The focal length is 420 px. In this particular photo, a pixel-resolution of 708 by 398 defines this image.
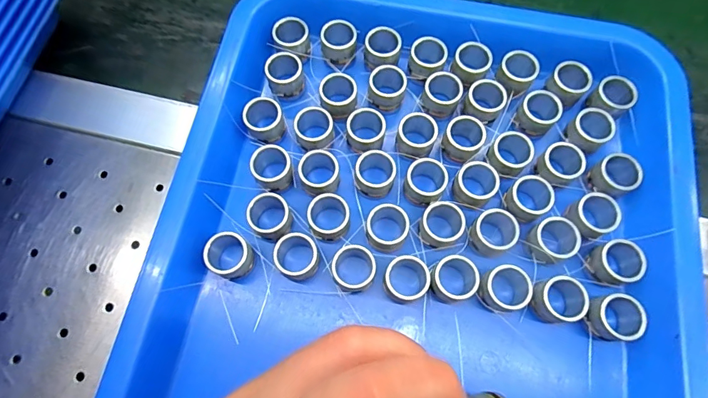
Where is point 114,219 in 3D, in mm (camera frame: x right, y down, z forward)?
(-154, 13, 271)

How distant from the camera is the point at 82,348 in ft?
0.813

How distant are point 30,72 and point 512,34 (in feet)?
1.105

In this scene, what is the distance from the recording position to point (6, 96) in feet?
0.914

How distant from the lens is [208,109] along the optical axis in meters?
0.259

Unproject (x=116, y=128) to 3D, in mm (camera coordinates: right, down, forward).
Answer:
(-167, -50, 298)

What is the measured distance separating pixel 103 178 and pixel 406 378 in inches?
9.88

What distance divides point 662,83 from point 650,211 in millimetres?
83

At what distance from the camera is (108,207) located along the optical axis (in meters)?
0.272

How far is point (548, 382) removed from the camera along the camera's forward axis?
241 mm

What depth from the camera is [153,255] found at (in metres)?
0.230

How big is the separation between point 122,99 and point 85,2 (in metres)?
0.106

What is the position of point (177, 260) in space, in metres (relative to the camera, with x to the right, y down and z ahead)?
(-0.098, 0.034, 0.235)

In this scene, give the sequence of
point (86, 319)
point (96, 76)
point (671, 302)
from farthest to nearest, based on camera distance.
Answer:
point (96, 76) → point (86, 319) → point (671, 302)

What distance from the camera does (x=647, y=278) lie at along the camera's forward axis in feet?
0.799

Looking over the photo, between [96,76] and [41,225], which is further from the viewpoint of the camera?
[96,76]

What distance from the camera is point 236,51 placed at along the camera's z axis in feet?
0.902

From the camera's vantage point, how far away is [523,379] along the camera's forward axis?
9.49 inches

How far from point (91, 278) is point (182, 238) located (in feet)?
0.245

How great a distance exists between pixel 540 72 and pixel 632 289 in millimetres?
147

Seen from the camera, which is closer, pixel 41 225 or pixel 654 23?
pixel 41 225

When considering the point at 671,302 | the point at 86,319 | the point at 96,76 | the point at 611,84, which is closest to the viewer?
the point at 671,302

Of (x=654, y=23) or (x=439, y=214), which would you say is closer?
(x=439, y=214)
